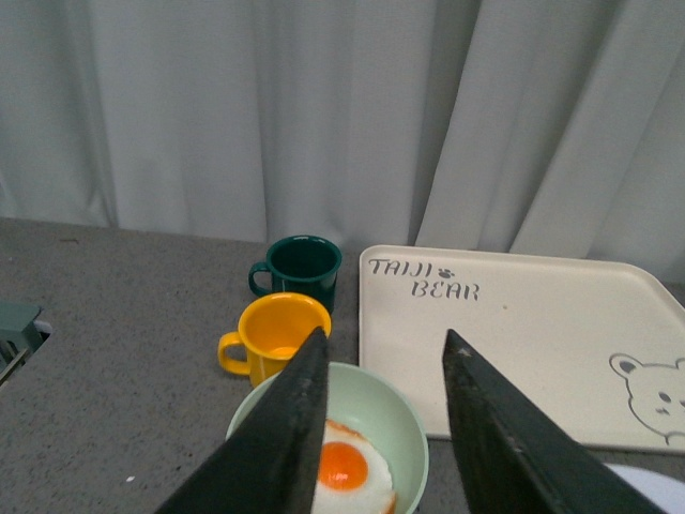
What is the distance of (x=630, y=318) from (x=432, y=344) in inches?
9.81

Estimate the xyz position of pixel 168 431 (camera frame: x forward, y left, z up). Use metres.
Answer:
(0.341, 0.139, -0.135)

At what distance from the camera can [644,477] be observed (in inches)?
11.91

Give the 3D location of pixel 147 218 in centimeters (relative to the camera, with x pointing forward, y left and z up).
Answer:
(57.5, 26.3, 6.0)

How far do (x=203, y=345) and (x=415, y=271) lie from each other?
0.267m

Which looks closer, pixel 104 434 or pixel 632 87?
pixel 104 434

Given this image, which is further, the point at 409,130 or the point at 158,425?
the point at 409,130

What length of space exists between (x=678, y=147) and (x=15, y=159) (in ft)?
2.553

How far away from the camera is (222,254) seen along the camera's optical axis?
1.805 feet

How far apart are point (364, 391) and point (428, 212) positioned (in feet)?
0.889

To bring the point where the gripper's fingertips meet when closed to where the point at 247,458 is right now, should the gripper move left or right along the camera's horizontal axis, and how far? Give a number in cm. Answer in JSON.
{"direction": "left", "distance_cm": 2.4}

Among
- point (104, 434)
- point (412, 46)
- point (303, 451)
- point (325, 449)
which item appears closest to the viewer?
point (303, 451)

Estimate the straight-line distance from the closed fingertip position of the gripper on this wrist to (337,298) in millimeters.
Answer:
392

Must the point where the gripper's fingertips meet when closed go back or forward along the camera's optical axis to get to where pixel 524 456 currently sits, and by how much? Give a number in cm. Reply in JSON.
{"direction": "back", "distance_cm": 3.8}

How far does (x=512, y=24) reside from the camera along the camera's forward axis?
0.399 metres

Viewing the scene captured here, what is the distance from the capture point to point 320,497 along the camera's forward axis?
28.1 cm

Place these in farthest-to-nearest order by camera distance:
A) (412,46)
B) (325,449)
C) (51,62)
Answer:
(51,62) → (412,46) → (325,449)

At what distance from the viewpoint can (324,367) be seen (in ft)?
0.279

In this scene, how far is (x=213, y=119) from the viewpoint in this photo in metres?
0.481

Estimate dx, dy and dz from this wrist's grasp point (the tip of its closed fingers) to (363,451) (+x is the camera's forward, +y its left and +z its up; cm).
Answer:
(21.4, -0.6, -12.1)

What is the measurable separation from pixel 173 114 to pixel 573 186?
1.530 ft

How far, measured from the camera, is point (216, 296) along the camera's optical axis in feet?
1.581

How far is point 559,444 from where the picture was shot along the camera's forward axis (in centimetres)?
6.4

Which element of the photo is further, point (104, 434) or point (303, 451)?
point (104, 434)

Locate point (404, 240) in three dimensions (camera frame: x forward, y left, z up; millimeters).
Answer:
(562, -82, 30)

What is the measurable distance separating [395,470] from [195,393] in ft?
0.603

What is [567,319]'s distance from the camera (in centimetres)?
48.5
